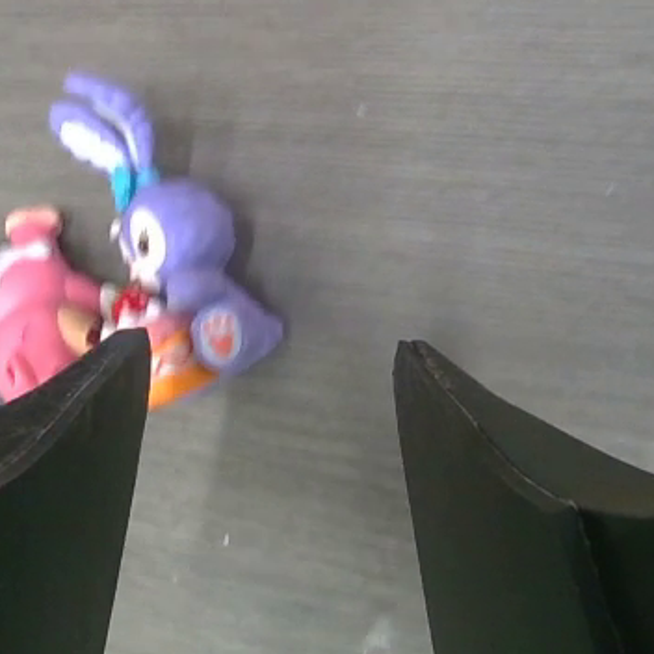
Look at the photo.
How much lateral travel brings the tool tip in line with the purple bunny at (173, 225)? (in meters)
To be in line with the purple bunny at (173, 225), the fingertips should slide 0.024 m left.

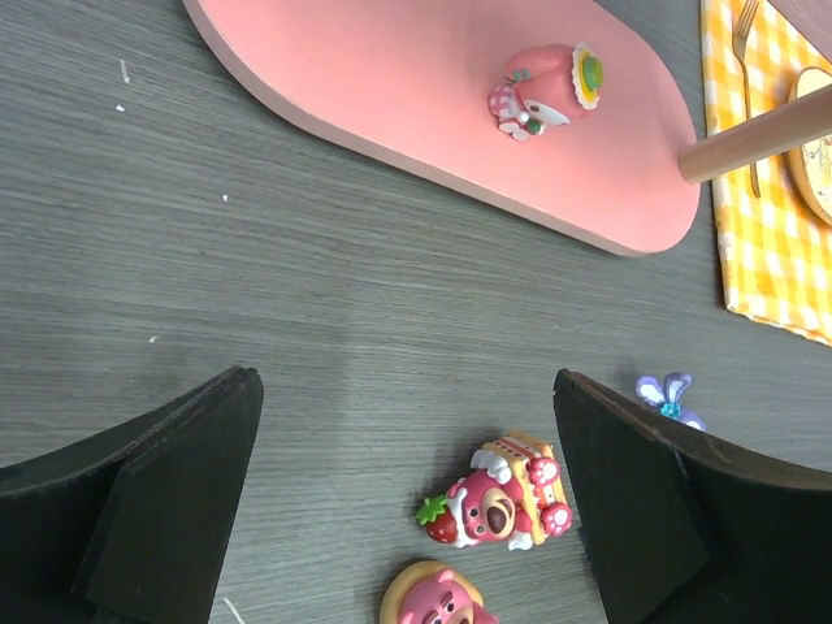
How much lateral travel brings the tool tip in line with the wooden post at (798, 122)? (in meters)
To be in line with the wooden post at (798, 122), the fingertips should slide 0.254 m right.

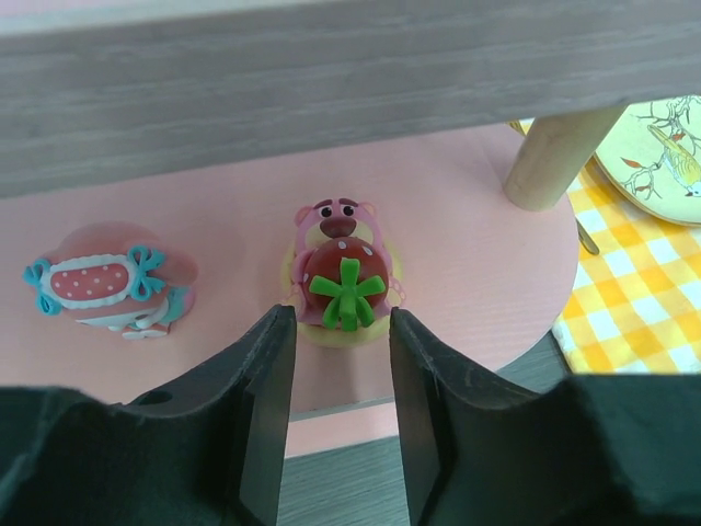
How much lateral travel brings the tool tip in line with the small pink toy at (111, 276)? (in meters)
To be in line with the small pink toy at (111, 276), the fingertips should slide 0.078 m left.

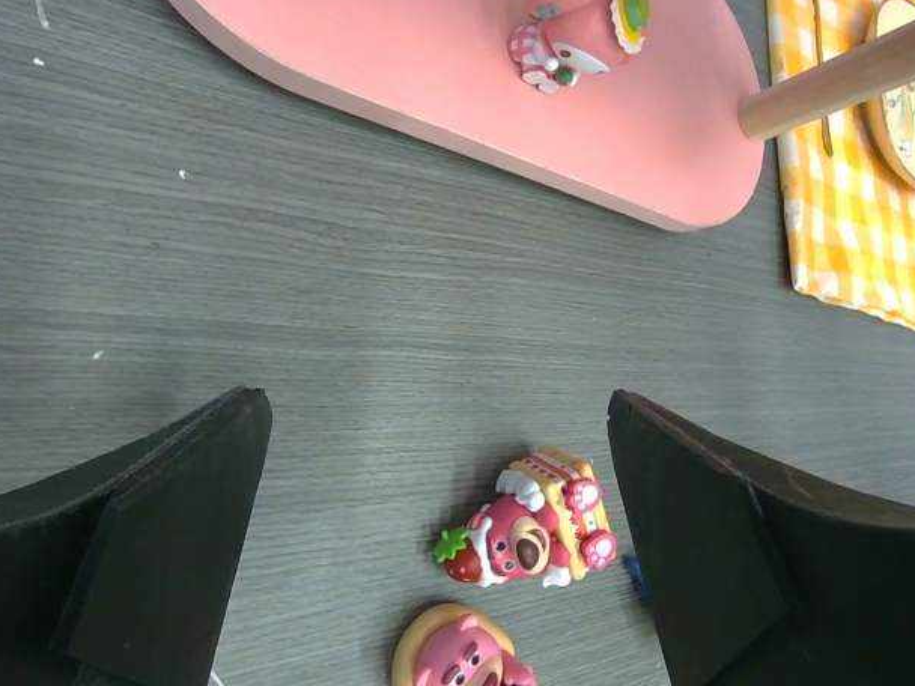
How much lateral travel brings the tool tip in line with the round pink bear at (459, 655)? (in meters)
To be in line with the round pink bear at (459, 655), the fingertips should slide 0.007 m right.

